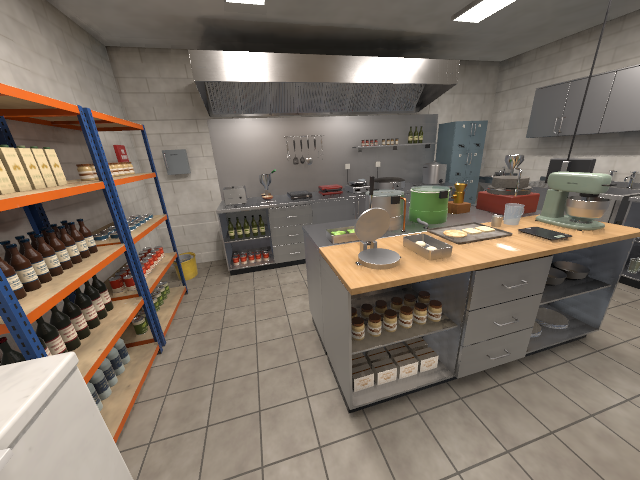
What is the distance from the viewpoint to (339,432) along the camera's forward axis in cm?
137.4

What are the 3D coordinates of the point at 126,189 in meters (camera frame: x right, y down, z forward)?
(-2.143, -0.559, 2.742)

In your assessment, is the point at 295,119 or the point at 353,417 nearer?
the point at 353,417

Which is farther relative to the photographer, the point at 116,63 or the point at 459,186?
the point at 116,63

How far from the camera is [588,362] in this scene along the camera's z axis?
67.50 inches

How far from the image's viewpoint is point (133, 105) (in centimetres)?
294.9

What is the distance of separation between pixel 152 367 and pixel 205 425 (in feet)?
2.459

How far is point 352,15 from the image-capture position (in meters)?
2.396

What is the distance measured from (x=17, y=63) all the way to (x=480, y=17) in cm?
382.9

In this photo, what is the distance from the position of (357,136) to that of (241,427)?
3.680m

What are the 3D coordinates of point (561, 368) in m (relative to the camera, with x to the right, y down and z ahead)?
(1.640, 0.873, 1.681)

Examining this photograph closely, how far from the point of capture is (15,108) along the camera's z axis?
53.54 inches

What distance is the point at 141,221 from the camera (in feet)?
7.277

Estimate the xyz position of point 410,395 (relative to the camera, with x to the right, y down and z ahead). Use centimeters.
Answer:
(56.9, 97.8, 155.7)

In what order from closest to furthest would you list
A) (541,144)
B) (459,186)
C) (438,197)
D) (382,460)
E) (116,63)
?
(382,460), (438,197), (459,186), (116,63), (541,144)

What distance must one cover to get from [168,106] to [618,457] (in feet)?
15.245

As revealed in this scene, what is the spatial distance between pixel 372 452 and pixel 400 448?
14.8 centimetres

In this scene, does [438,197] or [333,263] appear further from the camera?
[438,197]

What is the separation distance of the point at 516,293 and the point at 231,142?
341.9 centimetres

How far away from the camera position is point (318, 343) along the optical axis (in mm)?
2023

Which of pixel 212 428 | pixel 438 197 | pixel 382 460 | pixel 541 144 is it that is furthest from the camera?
pixel 541 144

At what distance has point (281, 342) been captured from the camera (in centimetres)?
205.6

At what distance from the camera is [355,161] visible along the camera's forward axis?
387.5cm
